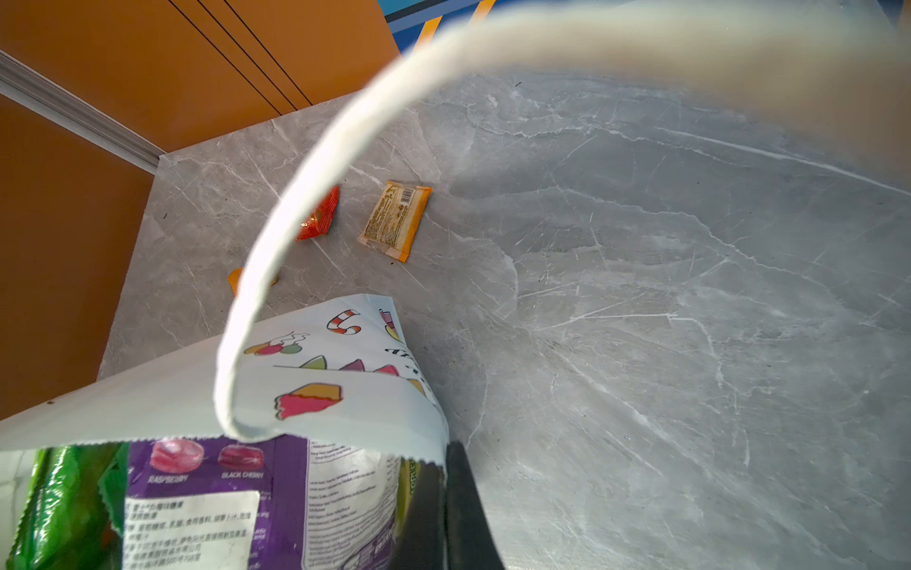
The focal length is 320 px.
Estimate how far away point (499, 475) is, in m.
0.328
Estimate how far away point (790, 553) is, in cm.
25.2
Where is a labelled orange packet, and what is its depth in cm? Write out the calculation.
Position in the image: (390, 230)
Endpoints: (381, 250), (412, 185)
Span in pixels = √((412 − 381)² + (250 − 185)²) = 72 px
Real span ≈ 9.5 cm
Distance = focal length × real span ÷ span in pixels = 320 × 9.5 ÷ 72 = 42.2 cm
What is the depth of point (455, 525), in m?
0.066
